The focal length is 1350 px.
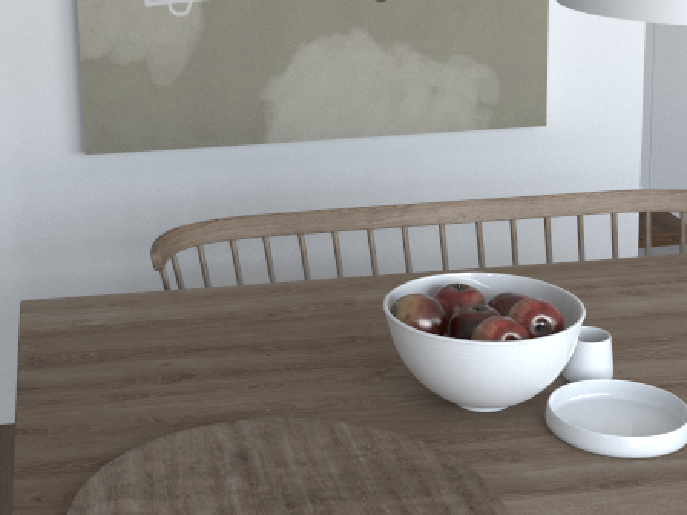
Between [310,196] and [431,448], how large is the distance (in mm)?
1864

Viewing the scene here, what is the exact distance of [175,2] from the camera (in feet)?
11.7

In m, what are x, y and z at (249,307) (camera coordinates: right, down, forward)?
(-0.18, 0.10, 2.69)

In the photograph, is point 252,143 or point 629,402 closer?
point 629,402

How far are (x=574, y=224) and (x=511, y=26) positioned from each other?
644 millimetres

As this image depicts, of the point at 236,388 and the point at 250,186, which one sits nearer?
the point at 236,388

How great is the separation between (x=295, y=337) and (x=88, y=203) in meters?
1.39

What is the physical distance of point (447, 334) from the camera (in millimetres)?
2270

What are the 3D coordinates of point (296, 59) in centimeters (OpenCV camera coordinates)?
(-13, -54, 369)

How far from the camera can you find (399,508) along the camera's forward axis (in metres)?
1.92

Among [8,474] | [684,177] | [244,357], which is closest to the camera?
[244,357]

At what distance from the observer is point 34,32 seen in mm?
3568

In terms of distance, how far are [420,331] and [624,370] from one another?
46 centimetres

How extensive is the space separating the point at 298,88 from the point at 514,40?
62cm

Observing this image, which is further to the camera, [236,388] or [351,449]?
[236,388]

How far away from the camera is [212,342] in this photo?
8.26 ft

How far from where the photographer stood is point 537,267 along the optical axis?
2914mm

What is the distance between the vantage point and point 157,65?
11.9ft

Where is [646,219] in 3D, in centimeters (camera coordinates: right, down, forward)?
(69, -9, 325)

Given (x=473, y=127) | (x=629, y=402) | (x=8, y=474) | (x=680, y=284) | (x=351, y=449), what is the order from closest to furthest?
(x=351, y=449)
(x=629, y=402)
(x=680, y=284)
(x=8, y=474)
(x=473, y=127)

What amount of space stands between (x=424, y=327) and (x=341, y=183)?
172 cm

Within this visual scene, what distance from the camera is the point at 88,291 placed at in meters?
3.83

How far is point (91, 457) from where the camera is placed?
209cm
